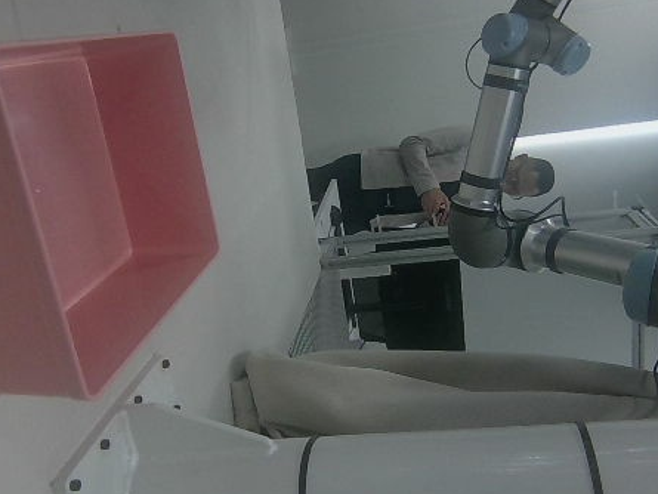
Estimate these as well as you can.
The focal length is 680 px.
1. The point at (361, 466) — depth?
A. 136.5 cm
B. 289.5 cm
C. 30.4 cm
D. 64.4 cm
D
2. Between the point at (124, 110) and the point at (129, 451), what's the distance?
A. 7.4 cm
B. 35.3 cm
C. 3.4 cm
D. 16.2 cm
B
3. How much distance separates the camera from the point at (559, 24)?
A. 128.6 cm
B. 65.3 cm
A
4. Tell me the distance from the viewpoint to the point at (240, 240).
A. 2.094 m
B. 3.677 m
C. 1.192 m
C
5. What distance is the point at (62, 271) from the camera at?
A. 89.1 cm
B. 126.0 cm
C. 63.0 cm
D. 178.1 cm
C
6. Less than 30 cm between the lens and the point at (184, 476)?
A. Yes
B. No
B
